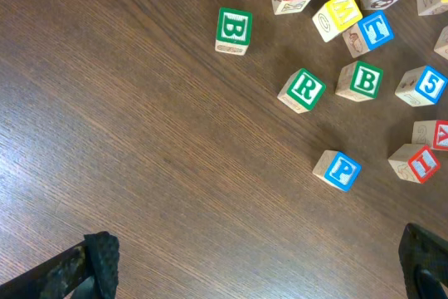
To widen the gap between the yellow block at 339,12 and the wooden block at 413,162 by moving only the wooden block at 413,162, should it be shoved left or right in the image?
right

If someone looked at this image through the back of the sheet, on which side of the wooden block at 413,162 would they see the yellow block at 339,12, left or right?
right

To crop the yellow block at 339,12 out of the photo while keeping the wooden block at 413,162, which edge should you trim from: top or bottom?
top

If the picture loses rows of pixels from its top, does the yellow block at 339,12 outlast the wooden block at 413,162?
no

